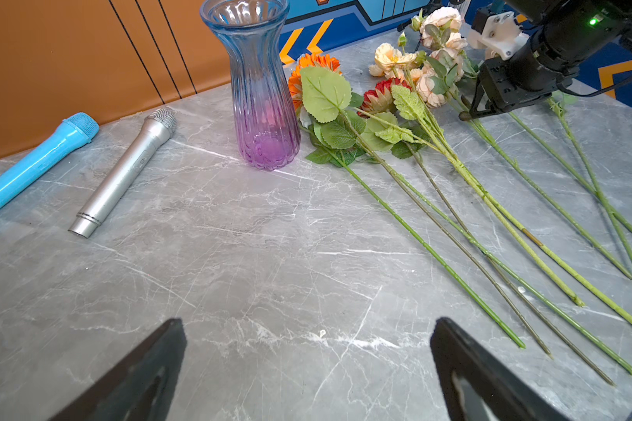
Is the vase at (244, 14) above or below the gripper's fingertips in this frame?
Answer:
above
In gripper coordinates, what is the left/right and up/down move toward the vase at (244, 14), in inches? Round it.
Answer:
left 3, then up 5
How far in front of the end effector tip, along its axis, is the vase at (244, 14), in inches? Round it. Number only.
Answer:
12
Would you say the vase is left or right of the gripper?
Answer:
left
